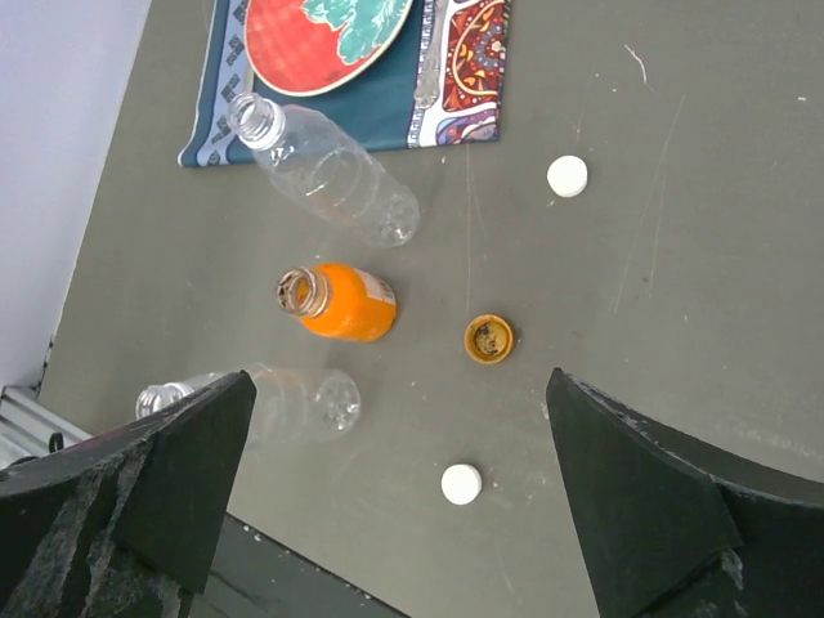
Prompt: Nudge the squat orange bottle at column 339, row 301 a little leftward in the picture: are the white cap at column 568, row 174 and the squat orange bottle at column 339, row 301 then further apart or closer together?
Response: Further apart.

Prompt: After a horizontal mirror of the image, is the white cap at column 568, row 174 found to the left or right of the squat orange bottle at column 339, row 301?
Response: Left.

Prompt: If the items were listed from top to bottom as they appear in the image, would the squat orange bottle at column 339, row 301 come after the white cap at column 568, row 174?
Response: Yes.

